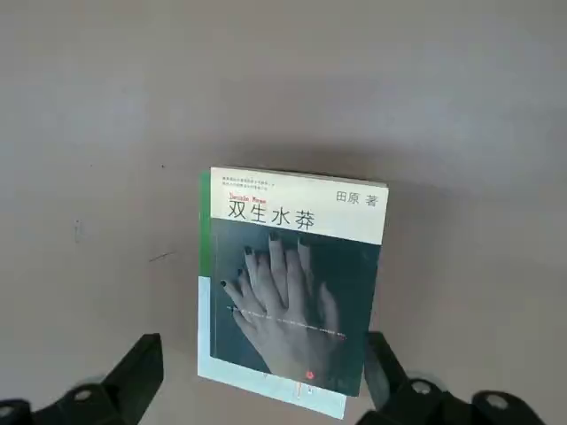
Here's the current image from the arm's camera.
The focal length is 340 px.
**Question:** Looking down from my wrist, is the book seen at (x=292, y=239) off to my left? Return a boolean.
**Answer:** false

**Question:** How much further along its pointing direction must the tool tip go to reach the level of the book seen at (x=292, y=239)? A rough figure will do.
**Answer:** 17 centimeters

